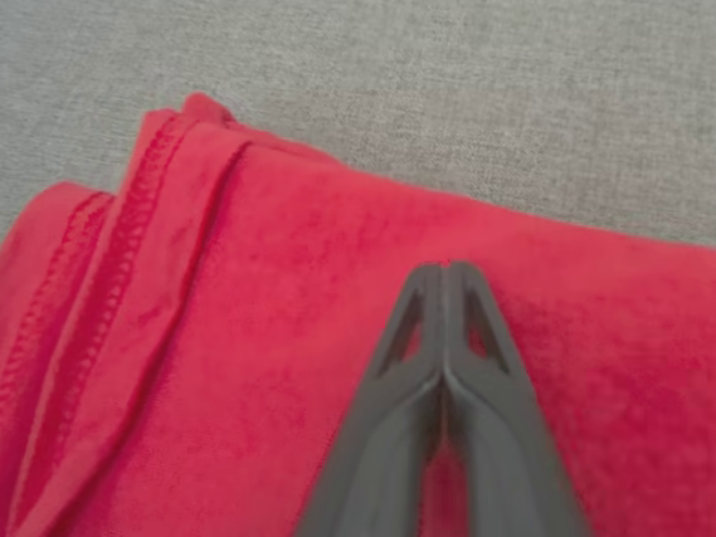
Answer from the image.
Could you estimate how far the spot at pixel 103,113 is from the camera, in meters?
0.213
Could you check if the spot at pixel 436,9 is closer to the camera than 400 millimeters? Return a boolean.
True
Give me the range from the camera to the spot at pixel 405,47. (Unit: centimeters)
19.1
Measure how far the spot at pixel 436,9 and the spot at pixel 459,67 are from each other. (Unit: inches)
1.0
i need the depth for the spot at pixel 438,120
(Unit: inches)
6.9
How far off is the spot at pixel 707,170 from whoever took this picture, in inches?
5.7
